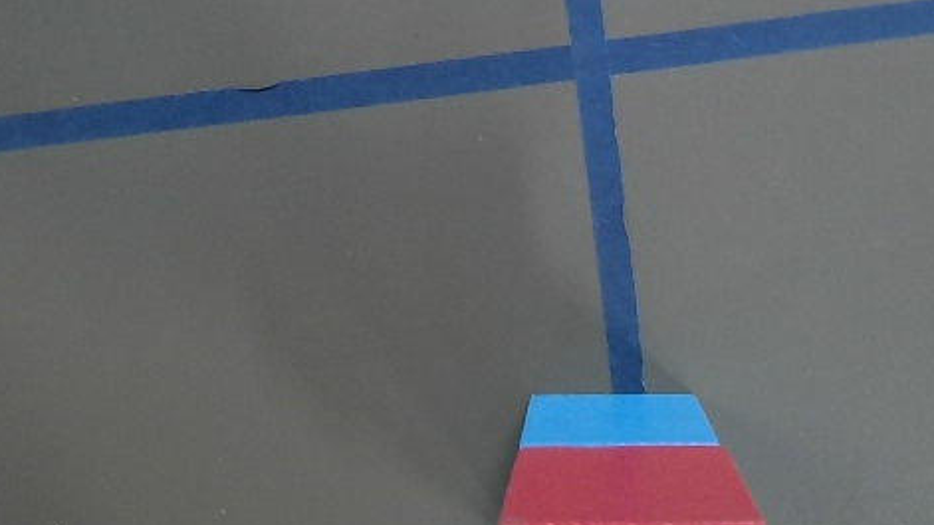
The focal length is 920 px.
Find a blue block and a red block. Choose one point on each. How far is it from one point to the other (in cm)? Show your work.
Blue block: at (558, 419), depth ≈ 24.4 cm
Red block: at (582, 502), depth ≈ 18.7 cm
Difference in the image plane ≈ 0.8 cm
Depth difference = 24.4 - 18.7 = 5.7 cm
Total distance = √(difference in the image plane² + depth difference²) = √(0.8² + 5.7²) = 5.8 cm
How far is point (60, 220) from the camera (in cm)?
26.9
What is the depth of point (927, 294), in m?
0.267
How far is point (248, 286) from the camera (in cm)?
27.0
